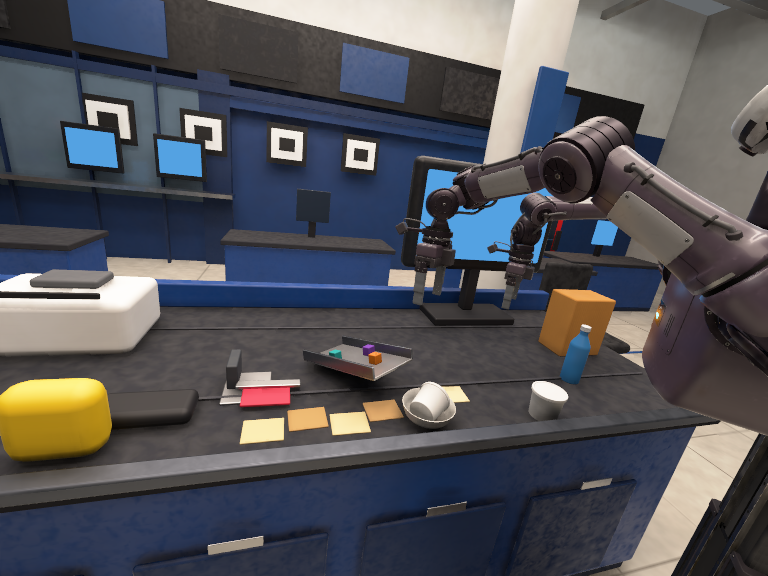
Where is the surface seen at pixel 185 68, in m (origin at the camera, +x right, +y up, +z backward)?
(-2.355, 2.604, -4.029)

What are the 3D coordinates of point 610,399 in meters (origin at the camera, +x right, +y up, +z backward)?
(0.783, -0.385, -1.174)

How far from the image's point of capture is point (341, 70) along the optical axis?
14.492ft

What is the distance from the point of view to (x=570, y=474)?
110.7cm

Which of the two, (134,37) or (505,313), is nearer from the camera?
(505,313)

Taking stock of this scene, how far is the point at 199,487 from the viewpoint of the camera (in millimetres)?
727

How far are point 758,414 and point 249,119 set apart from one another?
5.190 m

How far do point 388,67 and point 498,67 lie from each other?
1755mm

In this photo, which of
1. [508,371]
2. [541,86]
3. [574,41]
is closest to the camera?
[508,371]

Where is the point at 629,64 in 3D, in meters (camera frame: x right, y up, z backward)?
(4.029, 3.668, -5.575)

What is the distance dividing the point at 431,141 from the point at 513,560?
511.2cm

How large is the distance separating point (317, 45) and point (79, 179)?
3296 millimetres

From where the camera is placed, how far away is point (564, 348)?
1.429m

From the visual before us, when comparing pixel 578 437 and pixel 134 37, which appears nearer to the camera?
pixel 578 437

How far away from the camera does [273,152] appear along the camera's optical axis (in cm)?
449.6

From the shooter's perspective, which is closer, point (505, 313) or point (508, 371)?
point (508, 371)

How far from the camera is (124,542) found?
2.488 feet

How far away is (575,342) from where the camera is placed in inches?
47.61

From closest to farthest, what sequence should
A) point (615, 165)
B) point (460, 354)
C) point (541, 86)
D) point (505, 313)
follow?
1. point (615, 165)
2. point (460, 354)
3. point (505, 313)
4. point (541, 86)

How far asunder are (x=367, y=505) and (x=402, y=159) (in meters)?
4.936

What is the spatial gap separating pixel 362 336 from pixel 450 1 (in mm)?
5292

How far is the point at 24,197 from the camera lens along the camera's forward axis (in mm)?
4135

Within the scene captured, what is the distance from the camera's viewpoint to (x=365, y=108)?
4.779 m
